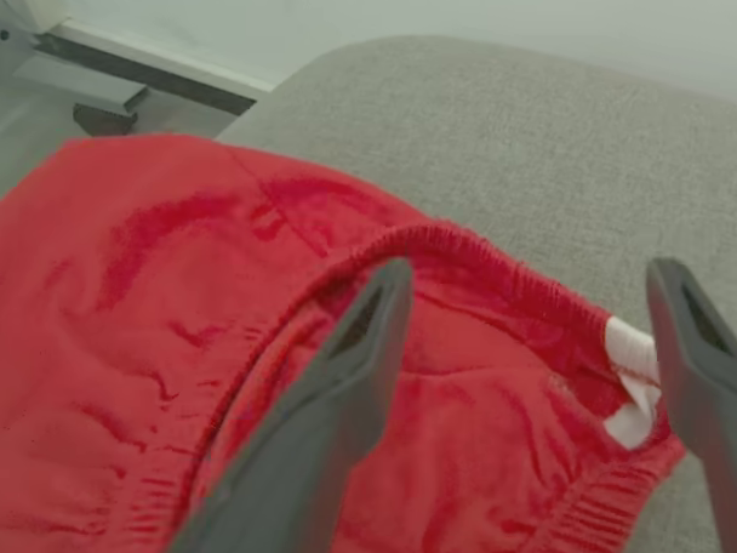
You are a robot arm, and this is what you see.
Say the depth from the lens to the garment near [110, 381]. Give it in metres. 0.158
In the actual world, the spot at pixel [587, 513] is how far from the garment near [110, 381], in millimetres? 112
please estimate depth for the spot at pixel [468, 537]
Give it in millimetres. 129
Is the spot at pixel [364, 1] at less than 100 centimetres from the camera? Yes
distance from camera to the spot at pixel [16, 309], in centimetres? 17.4
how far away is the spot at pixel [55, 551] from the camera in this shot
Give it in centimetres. 13.9
